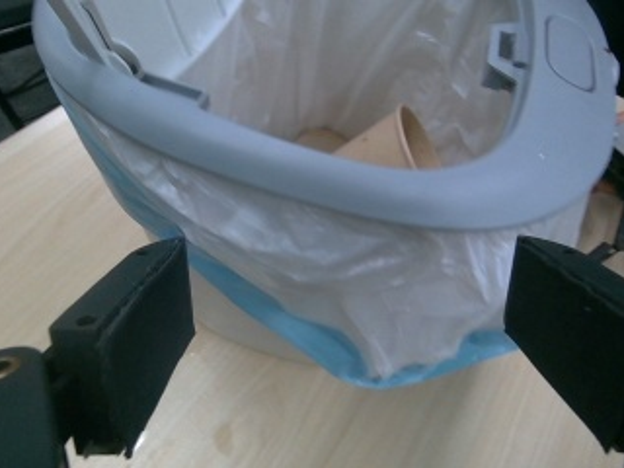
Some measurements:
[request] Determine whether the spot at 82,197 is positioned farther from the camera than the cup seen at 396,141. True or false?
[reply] true
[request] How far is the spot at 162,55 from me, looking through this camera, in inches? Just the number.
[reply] 6.1
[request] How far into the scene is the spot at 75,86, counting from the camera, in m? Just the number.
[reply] 0.126
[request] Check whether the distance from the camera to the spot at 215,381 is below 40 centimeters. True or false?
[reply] true
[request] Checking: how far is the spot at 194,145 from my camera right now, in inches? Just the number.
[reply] 4.7
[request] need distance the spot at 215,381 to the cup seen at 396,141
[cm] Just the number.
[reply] 21.9
